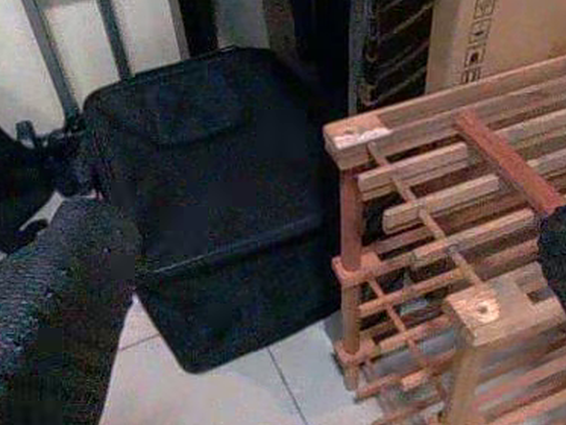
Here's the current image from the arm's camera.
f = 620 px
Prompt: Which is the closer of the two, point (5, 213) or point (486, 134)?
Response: Point (486, 134).

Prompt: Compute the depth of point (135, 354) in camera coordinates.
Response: 882 millimeters.

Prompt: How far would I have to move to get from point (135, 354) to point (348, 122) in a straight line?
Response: 521 millimeters.

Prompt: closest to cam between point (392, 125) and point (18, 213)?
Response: Point (392, 125).

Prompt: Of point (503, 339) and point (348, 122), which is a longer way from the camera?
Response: Point (348, 122).

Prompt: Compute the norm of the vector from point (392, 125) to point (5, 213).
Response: 719 millimeters.

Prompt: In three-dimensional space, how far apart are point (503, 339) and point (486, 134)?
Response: 171 millimeters.

